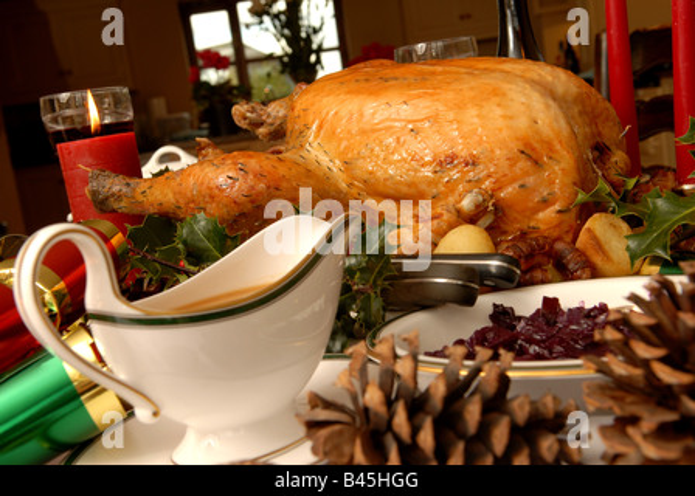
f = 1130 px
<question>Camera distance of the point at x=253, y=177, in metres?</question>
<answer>0.853 metres</answer>
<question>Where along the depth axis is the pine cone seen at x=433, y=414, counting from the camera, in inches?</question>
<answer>19.0 inches</answer>
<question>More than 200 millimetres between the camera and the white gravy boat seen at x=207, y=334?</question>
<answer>yep</answer>
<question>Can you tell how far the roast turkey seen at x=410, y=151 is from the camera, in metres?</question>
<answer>0.845 metres</answer>
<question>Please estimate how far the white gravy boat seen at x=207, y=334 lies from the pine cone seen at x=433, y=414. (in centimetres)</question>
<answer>11.2 centimetres</answer>
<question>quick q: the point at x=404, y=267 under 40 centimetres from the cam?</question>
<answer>nope</answer>
